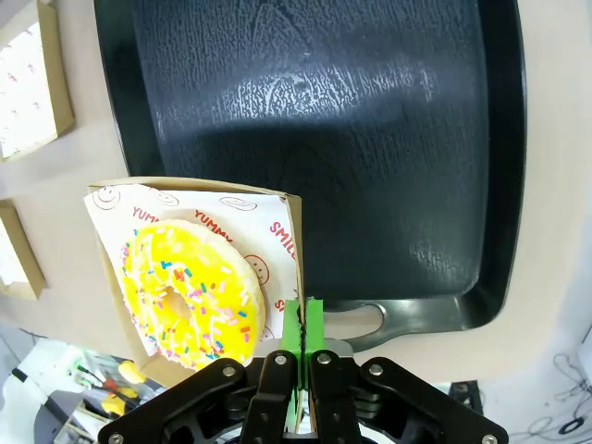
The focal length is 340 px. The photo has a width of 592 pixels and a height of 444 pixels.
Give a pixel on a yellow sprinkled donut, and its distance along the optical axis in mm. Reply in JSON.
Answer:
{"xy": [189, 291], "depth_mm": 158}

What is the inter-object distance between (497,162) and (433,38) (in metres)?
0.094

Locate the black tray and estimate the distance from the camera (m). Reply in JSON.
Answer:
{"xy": [314, 120], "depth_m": 0.221}

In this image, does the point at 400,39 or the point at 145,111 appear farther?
the point at 145,111

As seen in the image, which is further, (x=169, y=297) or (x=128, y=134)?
(x=128, y=134)

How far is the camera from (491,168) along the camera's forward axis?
20.6 centimetres

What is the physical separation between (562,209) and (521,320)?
0.117m

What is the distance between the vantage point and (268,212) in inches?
5.71

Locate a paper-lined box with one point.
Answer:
[289, 223]

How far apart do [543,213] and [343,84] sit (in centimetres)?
18.5

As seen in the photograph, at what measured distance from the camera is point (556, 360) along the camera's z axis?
129.1cm

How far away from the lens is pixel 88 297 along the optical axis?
377 millimetres

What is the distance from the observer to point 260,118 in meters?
0.227

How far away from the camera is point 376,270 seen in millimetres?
263

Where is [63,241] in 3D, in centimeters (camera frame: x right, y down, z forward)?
(-28.4, 1.6, 34.1)

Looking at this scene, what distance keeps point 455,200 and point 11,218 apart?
1.665ft

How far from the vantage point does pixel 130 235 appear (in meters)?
0.160

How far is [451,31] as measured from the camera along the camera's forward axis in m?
0.174

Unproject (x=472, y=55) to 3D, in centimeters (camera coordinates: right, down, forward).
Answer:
(11.5, -11.3, 17.7)

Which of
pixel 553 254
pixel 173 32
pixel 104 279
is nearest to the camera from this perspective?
pixel 173 32
